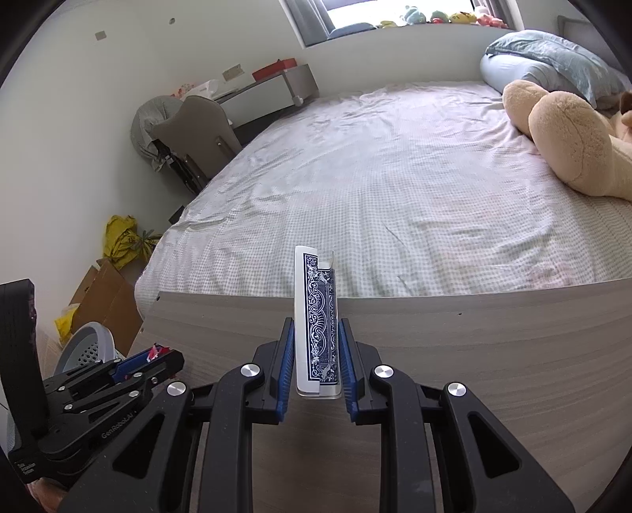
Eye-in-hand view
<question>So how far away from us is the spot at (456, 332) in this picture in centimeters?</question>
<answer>approximately 12.3cm</answer>
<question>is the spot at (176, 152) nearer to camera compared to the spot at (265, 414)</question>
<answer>no</answer>
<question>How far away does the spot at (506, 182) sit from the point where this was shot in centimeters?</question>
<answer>approximately 30.9cm</answer>
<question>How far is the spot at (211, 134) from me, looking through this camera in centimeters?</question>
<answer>approximately 98.6cm</answer>
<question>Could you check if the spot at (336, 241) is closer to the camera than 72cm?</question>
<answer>yes</answer>
